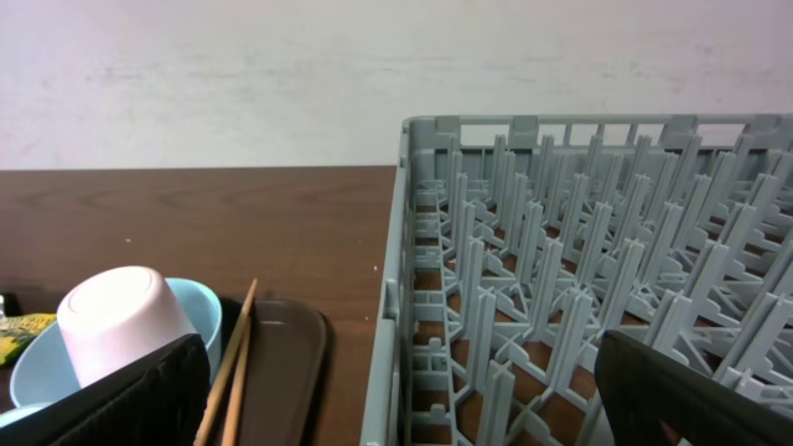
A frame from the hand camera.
### Would nudging the camera rightward bring the cup at (122, 317) closer to the middle of the view?
no

### If you stood in front of the camera looking at it, would the cup at (122, 317) be on your right?
yes

